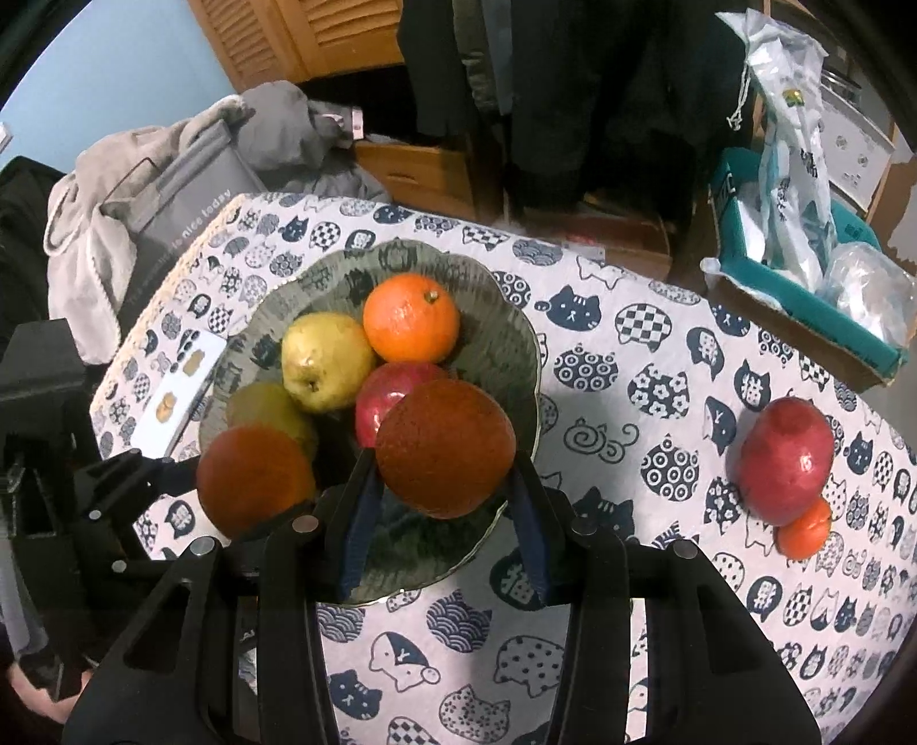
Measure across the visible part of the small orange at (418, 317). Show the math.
Physical size: about 6.1 cm
Endpoints: (363, 316), (459, 319)
Apparent size = sqrt((459 - 363)^2 + (319 - 316)^2) = 96 px
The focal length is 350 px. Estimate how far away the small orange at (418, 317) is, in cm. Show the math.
Distance from the camera = focal length * physical size / apparent size = 350 * 6.1 / 96 = 22.2 cm
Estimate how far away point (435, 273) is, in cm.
27.6
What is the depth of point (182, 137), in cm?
39.7
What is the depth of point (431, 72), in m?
0.38
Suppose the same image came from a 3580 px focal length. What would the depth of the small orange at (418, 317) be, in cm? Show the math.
Distance from the camera = focal length * physical size / apparent size = 3580 * 6.1 / 96 = 227.5 cm
